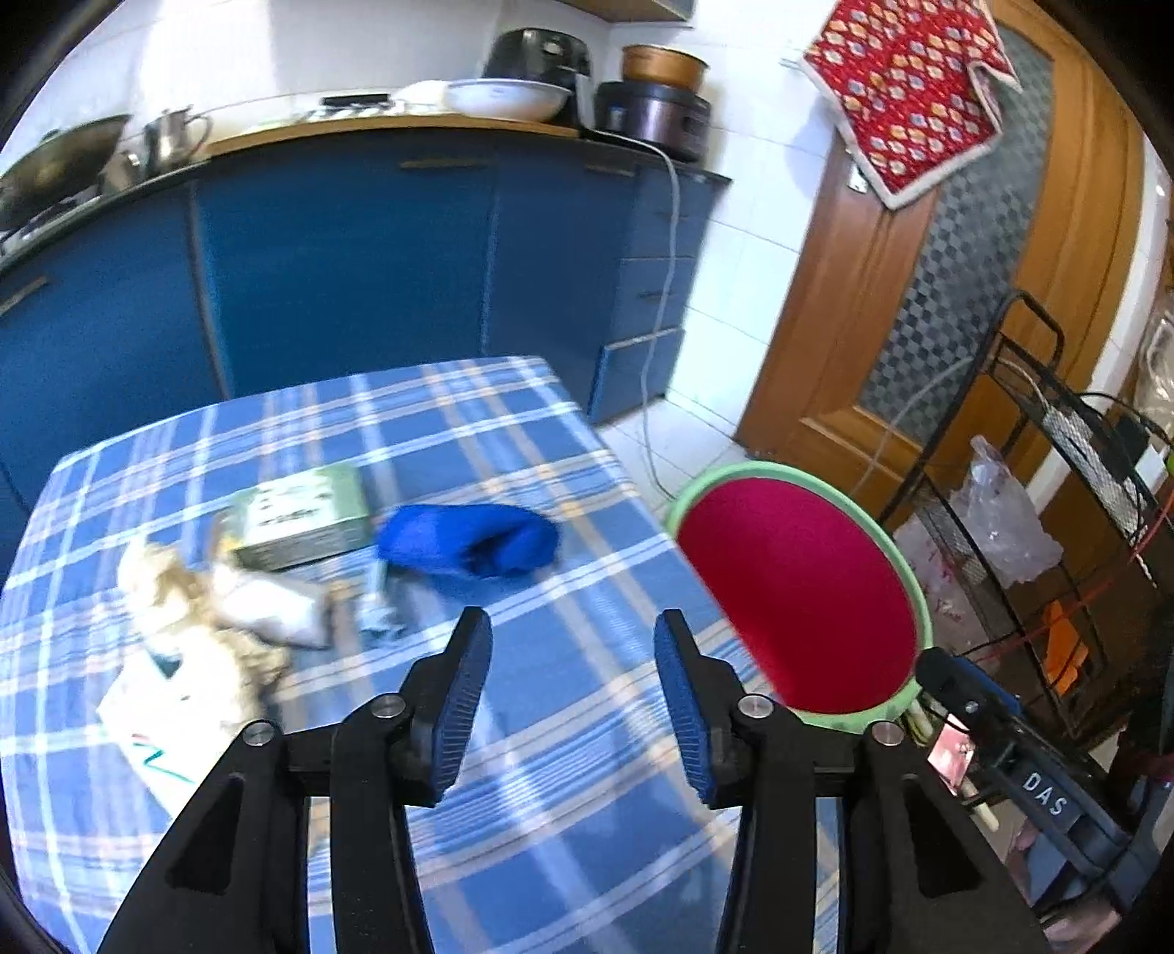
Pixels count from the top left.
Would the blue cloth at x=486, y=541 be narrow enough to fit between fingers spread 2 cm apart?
no
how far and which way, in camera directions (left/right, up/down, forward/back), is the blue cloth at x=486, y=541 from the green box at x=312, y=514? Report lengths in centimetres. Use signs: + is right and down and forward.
(10.4, 1.2, -0.9)
